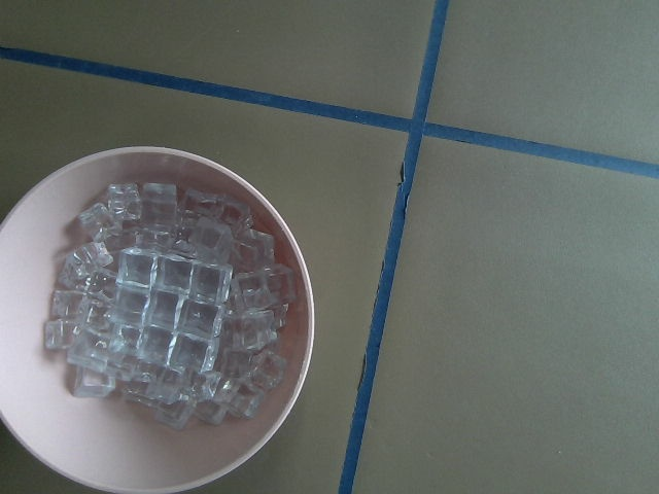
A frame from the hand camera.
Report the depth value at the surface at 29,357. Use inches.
About 12.3 in.
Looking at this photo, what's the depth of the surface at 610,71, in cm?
The surface at 610,71 sits about 36.0 cm away.
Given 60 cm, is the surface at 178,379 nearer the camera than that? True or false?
true
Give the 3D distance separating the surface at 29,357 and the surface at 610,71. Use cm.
roughly 46.1 cm
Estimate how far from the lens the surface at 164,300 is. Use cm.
Somewhere near 31.7 cm.
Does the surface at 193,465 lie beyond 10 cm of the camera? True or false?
true
